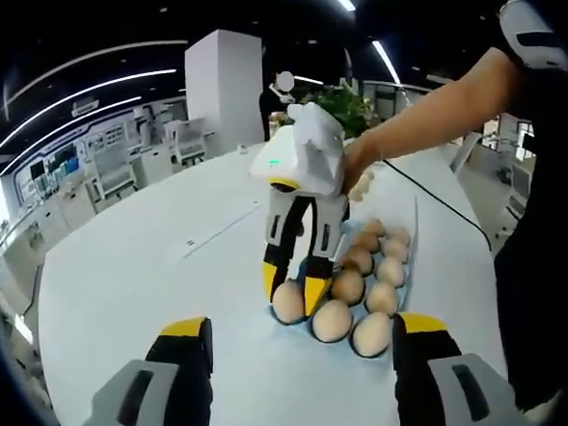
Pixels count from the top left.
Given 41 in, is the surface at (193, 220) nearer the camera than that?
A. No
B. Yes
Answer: B
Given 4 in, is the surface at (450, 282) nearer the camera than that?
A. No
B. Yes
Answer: A
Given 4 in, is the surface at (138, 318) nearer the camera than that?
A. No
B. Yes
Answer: A
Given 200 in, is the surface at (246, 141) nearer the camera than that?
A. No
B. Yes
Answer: B
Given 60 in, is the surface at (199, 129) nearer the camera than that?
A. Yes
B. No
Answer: B
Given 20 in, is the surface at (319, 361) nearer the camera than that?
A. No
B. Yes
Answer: B
